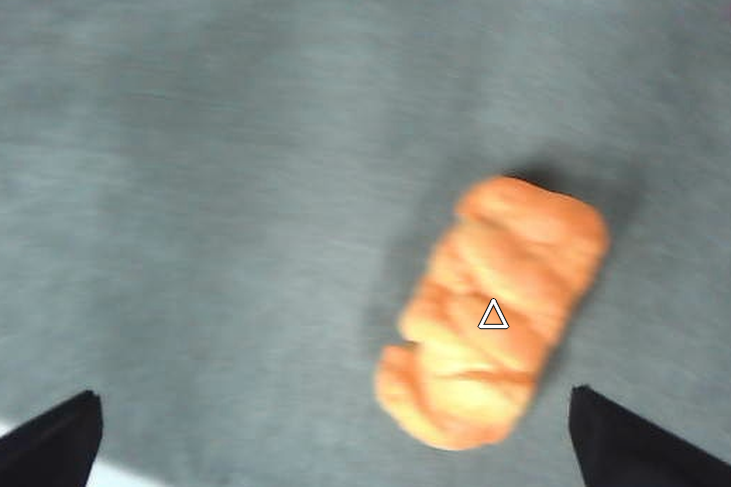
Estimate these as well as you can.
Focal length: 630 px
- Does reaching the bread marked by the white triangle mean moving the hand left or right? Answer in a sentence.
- For the bread marked by the white triangle, it's right.
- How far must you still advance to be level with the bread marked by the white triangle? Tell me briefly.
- Around 104 millimeters to go.
